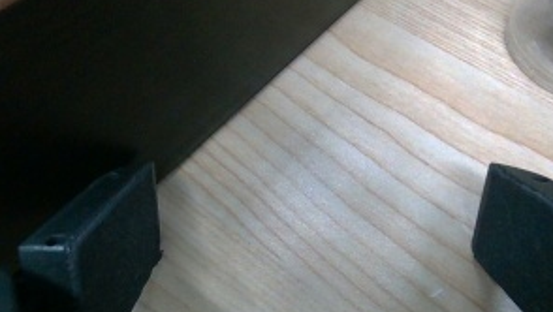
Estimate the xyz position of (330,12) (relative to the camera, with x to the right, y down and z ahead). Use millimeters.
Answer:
(17, -45, 130)

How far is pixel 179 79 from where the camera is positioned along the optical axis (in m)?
0.090

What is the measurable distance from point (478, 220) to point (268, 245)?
49mm

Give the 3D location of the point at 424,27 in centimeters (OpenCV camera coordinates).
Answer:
(5.0, -4.3, 13.9)

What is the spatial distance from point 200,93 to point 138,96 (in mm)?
20

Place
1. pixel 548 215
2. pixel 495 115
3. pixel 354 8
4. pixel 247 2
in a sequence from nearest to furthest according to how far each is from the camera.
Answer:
pixel 548 215, pixel 247 2, pixel 495 115, pixel 354 8

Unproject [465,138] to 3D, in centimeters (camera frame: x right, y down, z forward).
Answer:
(5.4, -0.5, 11.7)

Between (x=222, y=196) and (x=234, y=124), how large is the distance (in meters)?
0.023

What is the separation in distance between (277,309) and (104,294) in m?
0.044

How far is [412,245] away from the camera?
0.332 ft

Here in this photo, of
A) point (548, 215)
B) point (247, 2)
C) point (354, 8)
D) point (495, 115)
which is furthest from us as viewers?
point (354, 8)

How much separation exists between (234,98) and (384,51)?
0.054 m

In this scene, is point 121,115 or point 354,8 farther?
point 354,8

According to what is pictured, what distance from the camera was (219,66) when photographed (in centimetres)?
9.9

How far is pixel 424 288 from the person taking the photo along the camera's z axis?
0.315 ft

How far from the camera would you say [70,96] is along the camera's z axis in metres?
0.069

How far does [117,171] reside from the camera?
3.29 inches

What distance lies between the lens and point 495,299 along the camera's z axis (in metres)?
0.094

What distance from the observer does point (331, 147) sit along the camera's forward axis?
116 millimetres

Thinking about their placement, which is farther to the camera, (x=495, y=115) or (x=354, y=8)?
(x=354, y=8)

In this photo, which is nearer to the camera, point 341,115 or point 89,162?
point 89,162

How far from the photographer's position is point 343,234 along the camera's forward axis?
0.103m

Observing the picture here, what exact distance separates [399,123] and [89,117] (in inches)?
3.27
